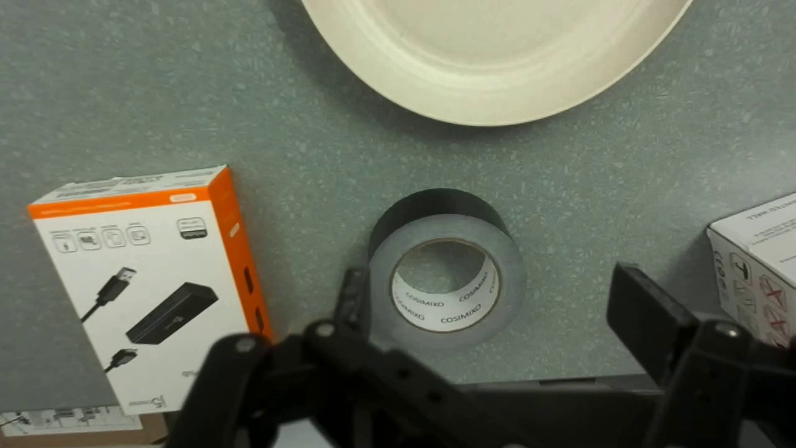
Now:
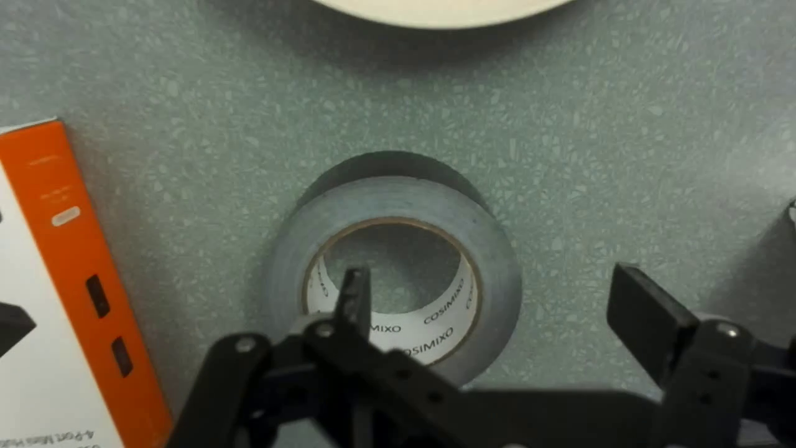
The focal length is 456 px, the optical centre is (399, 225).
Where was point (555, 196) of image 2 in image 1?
[550, 218]
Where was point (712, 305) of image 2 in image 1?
hidden
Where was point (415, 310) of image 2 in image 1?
[452, 291]
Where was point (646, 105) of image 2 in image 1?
[612, 162]
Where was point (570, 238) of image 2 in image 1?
[560, 246]
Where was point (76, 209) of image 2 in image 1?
[237, 224]
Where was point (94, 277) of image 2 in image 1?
[246, 268]
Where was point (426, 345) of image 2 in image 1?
[462, 315]
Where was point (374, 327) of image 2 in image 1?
[426, 303]
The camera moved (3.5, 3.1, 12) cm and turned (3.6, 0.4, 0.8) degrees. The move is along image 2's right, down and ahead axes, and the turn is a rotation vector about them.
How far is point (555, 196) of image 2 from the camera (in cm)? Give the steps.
Match in image 1: (550, 218)
Lens distortion: small
Corrected for the turn = (550, 218) rotated by (-3.6, -0.4, -0.8) degrees = (547, 245)
Shift in y = 245 - 196 = 49 px
Pixels from centre = 245 - 225 = 20 px
Depth = (focal length × move down - pixels from centre × move ahead) / shift = (456 × 3.1 - 20 × 12) / 49 = (1413.6 - 240) / 49 = 1173.6 / 49 = 24.0 cm
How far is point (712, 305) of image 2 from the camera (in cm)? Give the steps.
Match in image 1: hidden, so can't triangulate
Depth by eye ≈ 26.2 cm
